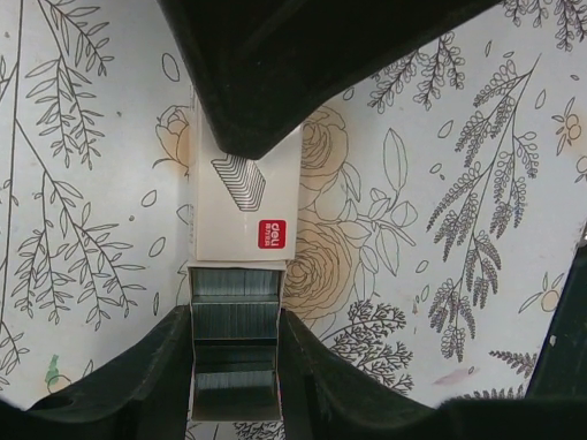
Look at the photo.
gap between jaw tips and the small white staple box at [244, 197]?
4.2 cm
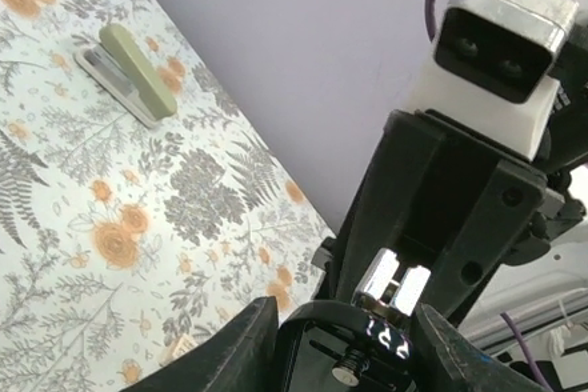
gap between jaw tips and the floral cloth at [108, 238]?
37.8 cm
